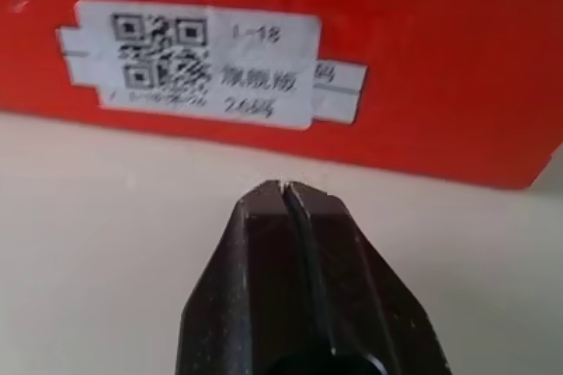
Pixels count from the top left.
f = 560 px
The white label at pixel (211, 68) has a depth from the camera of 12.5 cm.
